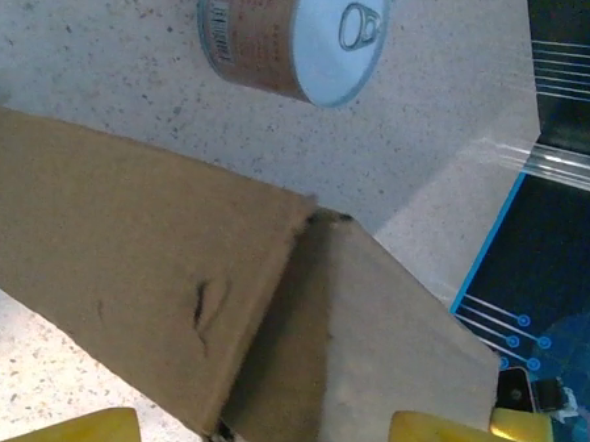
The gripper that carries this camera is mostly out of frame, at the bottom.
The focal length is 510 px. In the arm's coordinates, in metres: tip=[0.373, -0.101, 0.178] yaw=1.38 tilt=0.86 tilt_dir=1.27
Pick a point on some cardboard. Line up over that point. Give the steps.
Cardboard: at (239, 301)
Where the gripper would land: (160, 361)
Offset right in the image ≈ 0.011 m
Offset up in the image ≈ 0.017 m
Image right, in the arm's axes = (cos(yaw), sin(yaw)) = (cos(1.38), sin(1.38)) = (0.190, 0.982)
Image up, in the arm's axes = (-sin(yaw), cos(yaw)) = (-0.982, 0.190)
Move = offset right * image right + offset up * image up = 0.011 * (0.190, 0.982) + 0.017 * (-0.982, 0.190) = (-0.015, 0.014) m
Target = tip + move = (0.373, -0.101) + (-0.015, 0.014) = (0.358, -0.087) m
Length of the move = sqrt((-0.015)^2 + 0.014^2) = 0.021 m
Lined up already (within 0.02 m)? 0.021 >= 0.02, so no
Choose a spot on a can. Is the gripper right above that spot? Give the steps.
Can: at (292, 9)
Where the gripper would land: (160, 361)
Offset right in the image ≈ 0.138 m
Offset up in the image ≈ 0.052 m
Image right, in the arm's axes = (cos(yaw), sin(yaw)) = (cos(1.38), sin(1.38)) = (0.190, 0.982)
Image up, in the arm's axes = (-sin(yaw), cos(yaw)) = (-0.982, 0.190)
Move = offset right * image right + offset up * image up = 0.138 * (0.190, 0.982) + 0.052 * (-0.982, 0.190) = (-0.025, 0.145) m
Target = tip + move = (0.373, -0.101) + (-0.025, 0.145) = (0.348, 0.044) m
Length of the move = sqrt((-0.025)^2 + 0.145^2) = 0.147 m
Lined up (within 0.02 m)? 0.147 >= 0.02, so no
